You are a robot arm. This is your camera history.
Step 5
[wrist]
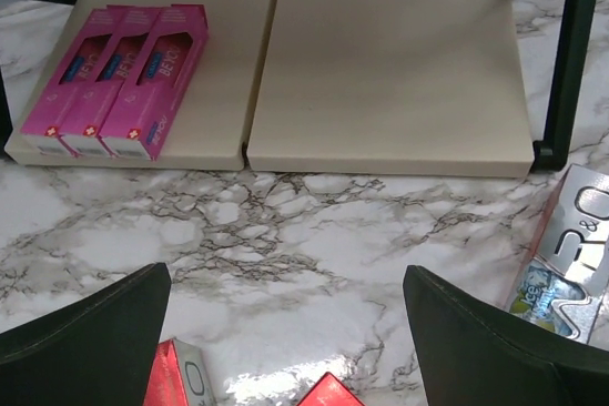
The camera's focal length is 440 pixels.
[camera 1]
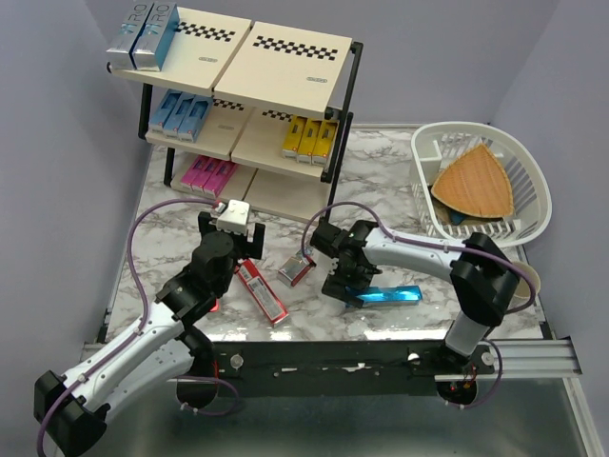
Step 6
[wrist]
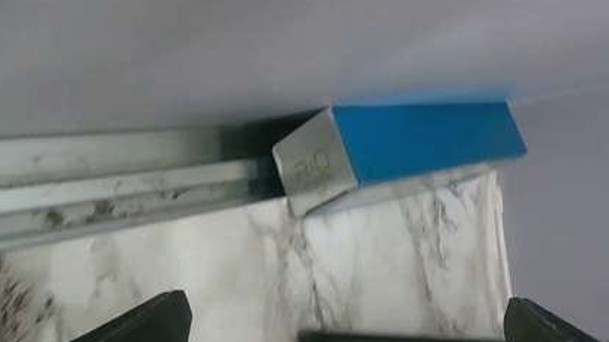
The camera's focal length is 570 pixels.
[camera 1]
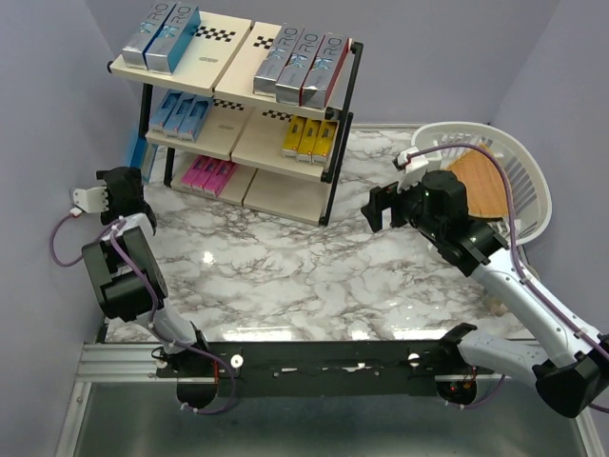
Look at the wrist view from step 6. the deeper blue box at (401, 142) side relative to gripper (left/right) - Right
